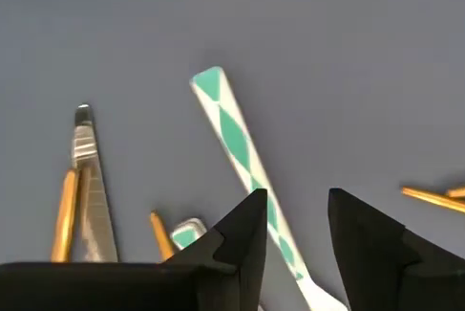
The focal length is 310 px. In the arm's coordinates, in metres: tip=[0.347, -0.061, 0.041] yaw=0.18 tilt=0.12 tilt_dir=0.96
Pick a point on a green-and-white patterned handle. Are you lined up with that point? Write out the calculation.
Green-and-white patterned handle: pixel (237, 153)
Where the gripper would land: (279, 157)
Gap right in the image ≈ -0.022 m
Gap up in the image ≈ 0.003 m
Image right, in the arm's axes = (cos(yaw), sin(yaw)) = (cos(0.18), sin(0.18)) = (0.984, 0.179)
Image up, in the arm's axes = (-sin(yaw), cos(yaw)) = (-0.179, 0.984)
Move = gap right · image right + gap up · image up = -0.022 · (0.984, 0.179) + 0.003 · (-0.179, 0.984) = (-0.022, -0.001) m
Target = tip + move = (0.347, -0.061) + (-0.022, -0.001) = (0.325, -0.062) m
Length of the move = √((-0.022)² + (-0.001)²) = 0.022 m
Lined up (within 0.02 m)? 0.022 ≥ 0.02, so no
